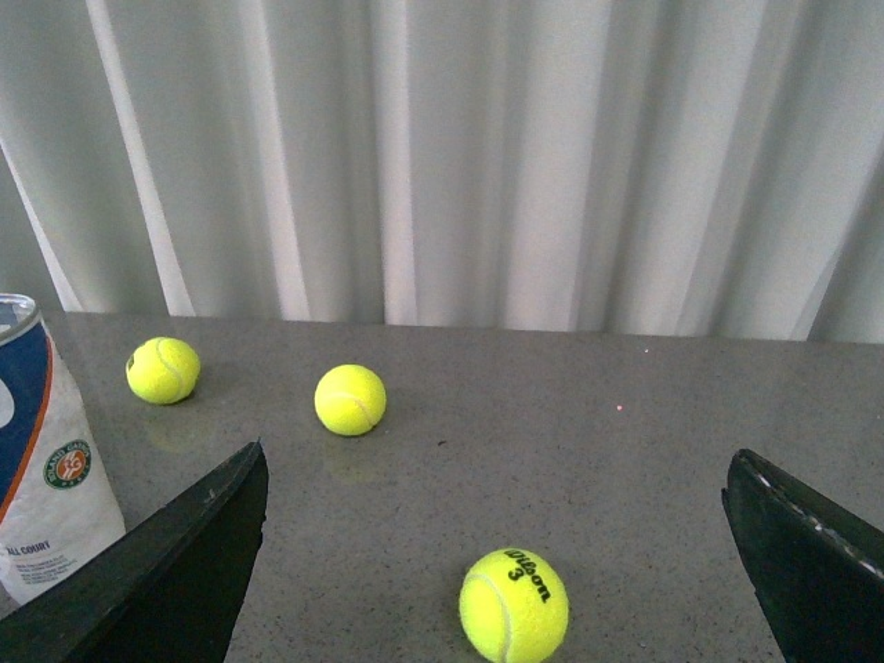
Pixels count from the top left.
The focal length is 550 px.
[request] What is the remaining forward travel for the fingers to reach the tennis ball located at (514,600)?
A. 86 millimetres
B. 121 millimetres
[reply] B
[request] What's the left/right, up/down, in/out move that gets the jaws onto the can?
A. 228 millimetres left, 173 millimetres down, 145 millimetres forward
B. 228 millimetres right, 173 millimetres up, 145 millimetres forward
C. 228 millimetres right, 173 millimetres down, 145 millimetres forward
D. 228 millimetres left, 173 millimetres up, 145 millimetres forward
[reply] A
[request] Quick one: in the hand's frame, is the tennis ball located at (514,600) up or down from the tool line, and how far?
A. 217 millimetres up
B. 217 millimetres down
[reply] B
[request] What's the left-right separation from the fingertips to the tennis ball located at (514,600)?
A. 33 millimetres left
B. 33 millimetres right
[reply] B
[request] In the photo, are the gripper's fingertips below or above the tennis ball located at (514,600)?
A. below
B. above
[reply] B
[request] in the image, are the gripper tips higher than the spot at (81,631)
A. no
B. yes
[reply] B
